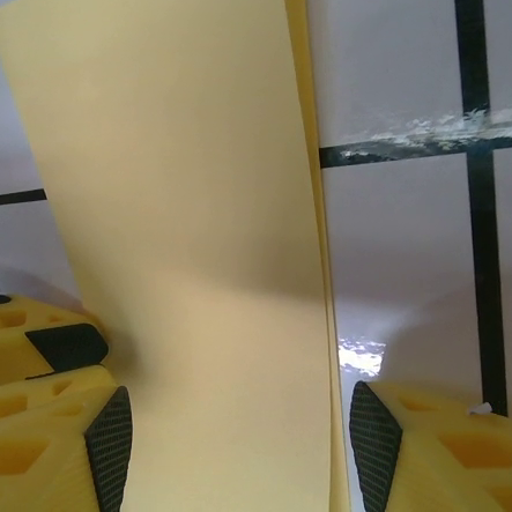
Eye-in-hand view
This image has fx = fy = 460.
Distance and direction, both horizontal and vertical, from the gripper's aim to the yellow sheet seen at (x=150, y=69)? 0.9 inches to the left, then 2.4 inches up.
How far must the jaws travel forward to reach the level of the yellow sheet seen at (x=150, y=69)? Around 2.0 inches.
